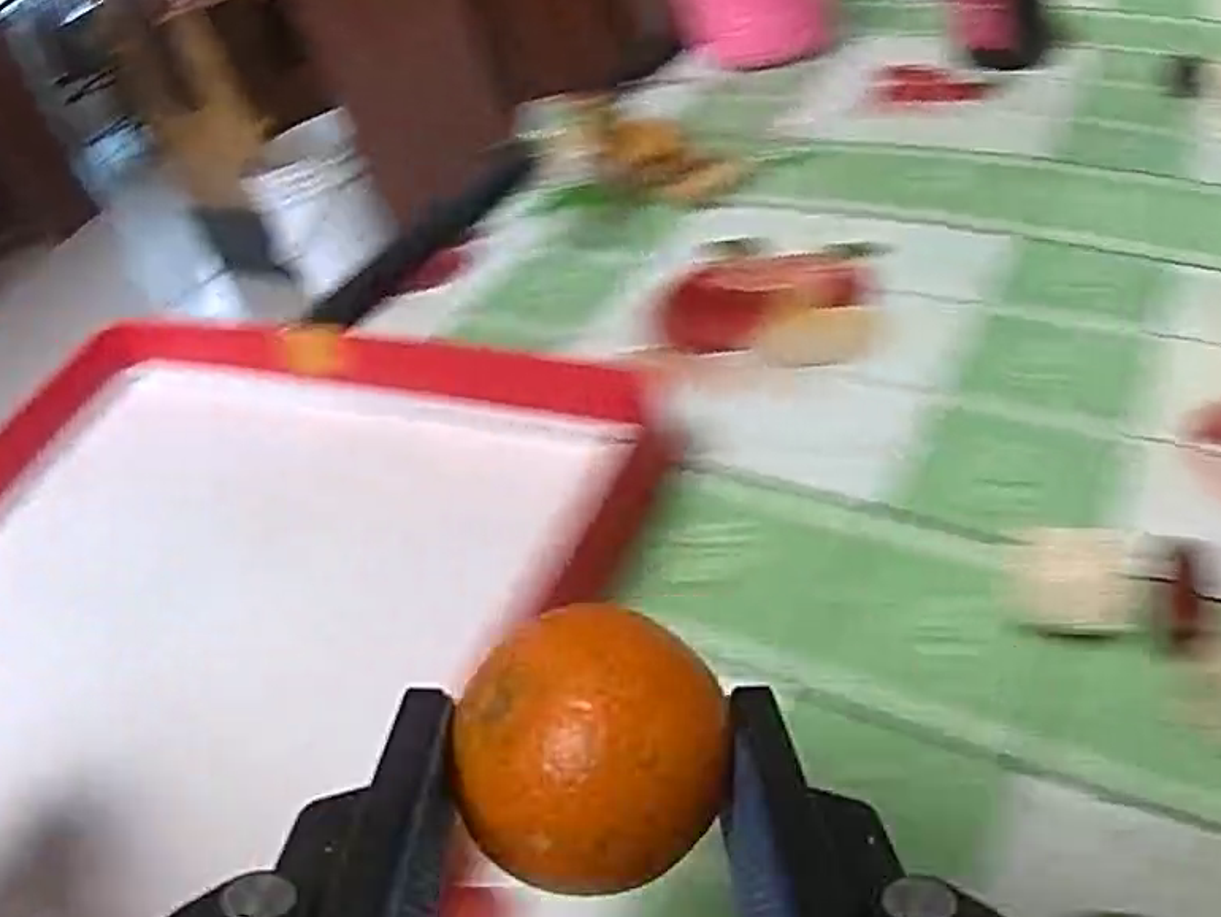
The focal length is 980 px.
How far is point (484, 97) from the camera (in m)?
1.510
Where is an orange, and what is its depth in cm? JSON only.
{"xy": [587, 735], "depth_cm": 10.0}
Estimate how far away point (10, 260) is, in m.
3.364
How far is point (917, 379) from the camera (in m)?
0.280
